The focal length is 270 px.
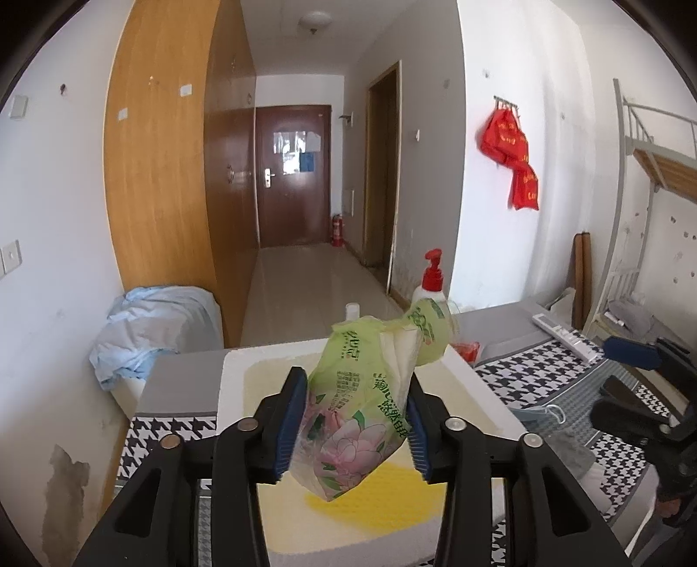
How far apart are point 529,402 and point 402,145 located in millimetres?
1946

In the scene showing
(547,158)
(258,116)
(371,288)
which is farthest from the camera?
(258,116)

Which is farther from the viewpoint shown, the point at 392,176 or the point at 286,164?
the point at 286,164

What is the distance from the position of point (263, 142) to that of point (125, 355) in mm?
3235

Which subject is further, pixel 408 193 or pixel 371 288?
pixel 371 288

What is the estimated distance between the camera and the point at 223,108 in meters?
1.17

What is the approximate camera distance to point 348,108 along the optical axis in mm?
2788

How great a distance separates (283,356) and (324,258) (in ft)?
10.14

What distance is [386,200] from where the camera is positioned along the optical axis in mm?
2502

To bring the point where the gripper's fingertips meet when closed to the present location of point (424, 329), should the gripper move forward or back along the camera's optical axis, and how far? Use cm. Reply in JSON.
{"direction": "back", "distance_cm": 2.3}

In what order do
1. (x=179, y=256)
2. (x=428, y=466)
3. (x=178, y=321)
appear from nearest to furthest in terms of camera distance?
(x=428, y=466), (x=178, y=321), (x=179, y=256)

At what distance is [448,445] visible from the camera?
2.79 inches

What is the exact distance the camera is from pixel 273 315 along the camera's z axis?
202.4cm

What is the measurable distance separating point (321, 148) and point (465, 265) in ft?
9.18

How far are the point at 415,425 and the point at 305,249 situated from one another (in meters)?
3.63

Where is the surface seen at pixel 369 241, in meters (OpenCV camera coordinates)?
(0.199, -0.664, 2.819)

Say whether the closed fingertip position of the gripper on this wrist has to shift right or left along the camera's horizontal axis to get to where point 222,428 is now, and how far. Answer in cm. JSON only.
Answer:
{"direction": "left", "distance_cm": 7.4}

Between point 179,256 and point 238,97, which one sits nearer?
point 179,256

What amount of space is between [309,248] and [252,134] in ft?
5.80

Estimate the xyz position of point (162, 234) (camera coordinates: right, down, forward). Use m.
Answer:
(-0.908, -0.334, 1.036)

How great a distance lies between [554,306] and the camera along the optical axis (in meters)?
1.59

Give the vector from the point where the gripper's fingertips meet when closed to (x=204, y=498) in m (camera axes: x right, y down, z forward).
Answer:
(-0.161, 0.181, 0.076)

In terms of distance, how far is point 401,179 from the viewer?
184.9cm

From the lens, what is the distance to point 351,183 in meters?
3.08

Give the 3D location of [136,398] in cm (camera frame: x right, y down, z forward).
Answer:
(-91.8, 40.7, 82.2)

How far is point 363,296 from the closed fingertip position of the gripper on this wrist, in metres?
2.21

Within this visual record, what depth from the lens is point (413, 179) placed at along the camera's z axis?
169.5 centimetres
